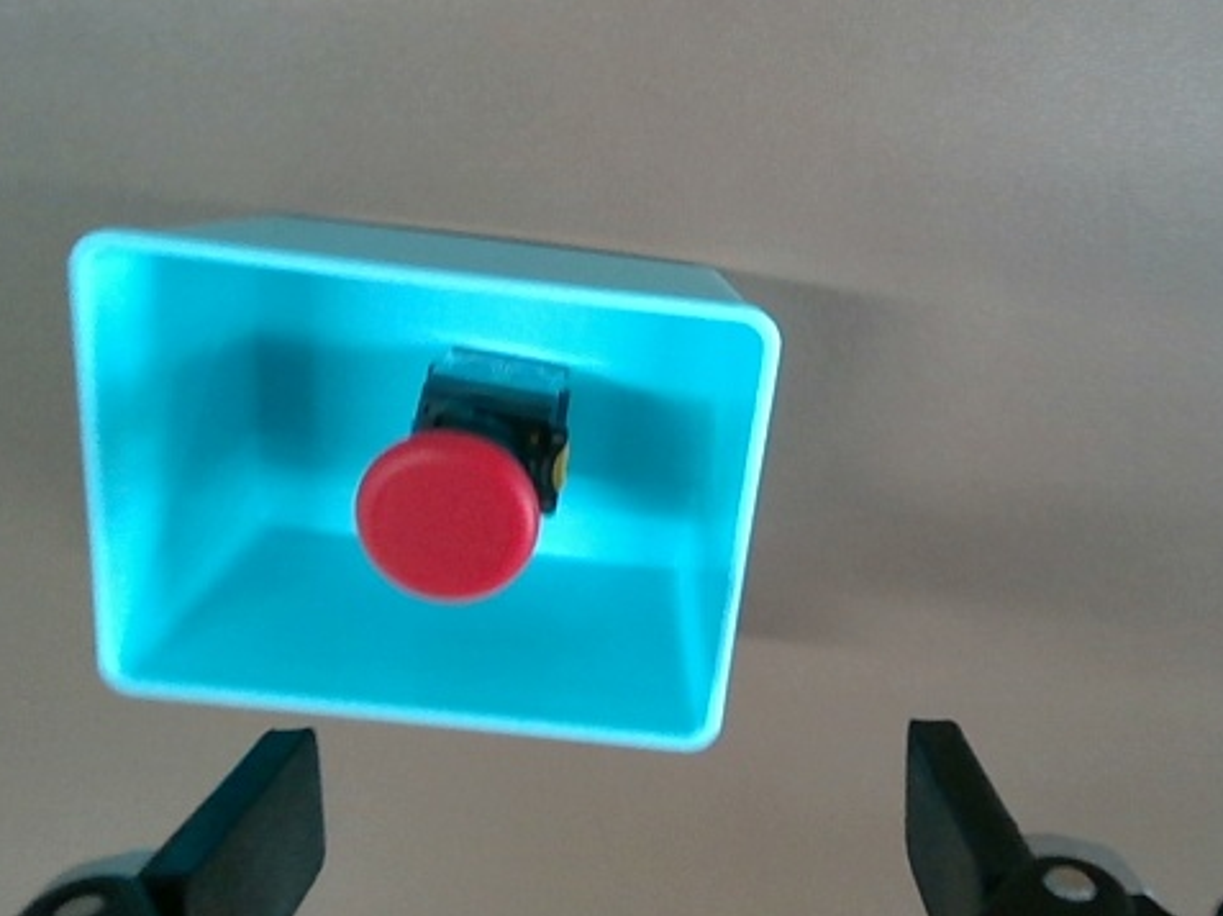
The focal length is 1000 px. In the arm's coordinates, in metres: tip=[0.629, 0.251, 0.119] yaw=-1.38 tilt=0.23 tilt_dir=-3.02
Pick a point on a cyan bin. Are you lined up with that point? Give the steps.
Cyan bin: at (739, 519)
Going straight down, the gripper lands at: (652, 452)
Error right in the picture ≈ 0.022 m
Error up in the picture ≈ 0.013 m, ignoring height (the point only appears below the landing spot because of the viewpoint)
Picture right, in the arm's axes = (cos(yaw), sin(yaw)) = (cos(-1.38), sin(-1.38)) = (0.190, -0.982)
Picture up, in the arm's axes = (-sin(yaw), cos(yaw)) = (0.982, 0.190)
Move = error right × picture right + error up × picture up = 0.022 × (0.190, -0.982) + 0.013 × (0.982, 0.190) = (0.017, -0.019) m
New position = tip + move = (0.629, 0.251) + (0.017, -0.019) = (0.646, 0.232) m
Distance to move = √(0.017² + (-0.019)²) = 0.025 m
Lined up (within 0.02 m)? 0.025 ≥ 0.02, so no
